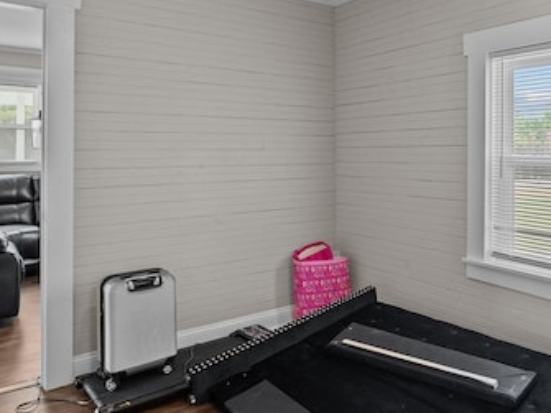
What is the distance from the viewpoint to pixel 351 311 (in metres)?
3.51

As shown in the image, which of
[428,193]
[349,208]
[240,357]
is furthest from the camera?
[349,208]

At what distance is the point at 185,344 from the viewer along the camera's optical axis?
12.5ft

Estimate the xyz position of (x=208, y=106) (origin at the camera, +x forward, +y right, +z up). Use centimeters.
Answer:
(375, -47, 73)

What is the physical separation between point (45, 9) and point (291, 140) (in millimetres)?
1899

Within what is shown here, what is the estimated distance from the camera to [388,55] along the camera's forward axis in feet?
12.2

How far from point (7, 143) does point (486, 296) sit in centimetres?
639

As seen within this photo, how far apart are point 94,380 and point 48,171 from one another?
49.6 inches

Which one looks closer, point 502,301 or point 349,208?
point 502,301

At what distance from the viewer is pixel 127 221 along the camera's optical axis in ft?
11.6

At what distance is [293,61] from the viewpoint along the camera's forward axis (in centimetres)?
409

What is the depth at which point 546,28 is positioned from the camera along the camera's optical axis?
102 inches

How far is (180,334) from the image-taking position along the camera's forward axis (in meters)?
3.78

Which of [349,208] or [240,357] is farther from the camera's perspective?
[349,208]

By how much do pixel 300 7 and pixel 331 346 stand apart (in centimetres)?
263

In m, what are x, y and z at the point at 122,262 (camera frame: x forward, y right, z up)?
(3.53, -0.96, -0.35)

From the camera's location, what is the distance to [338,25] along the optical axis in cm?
423

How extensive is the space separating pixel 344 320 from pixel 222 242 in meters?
1.07

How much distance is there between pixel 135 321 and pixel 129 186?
86cm

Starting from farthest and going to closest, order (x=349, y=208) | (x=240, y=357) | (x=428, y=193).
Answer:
(x=349, y=208), (x=428, y=193), (x=240, y=357)

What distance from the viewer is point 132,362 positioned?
3.25 meters

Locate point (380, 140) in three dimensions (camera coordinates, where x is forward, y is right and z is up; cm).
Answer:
(386, 81, 50)

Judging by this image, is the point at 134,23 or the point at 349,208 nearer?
the point at 134,23
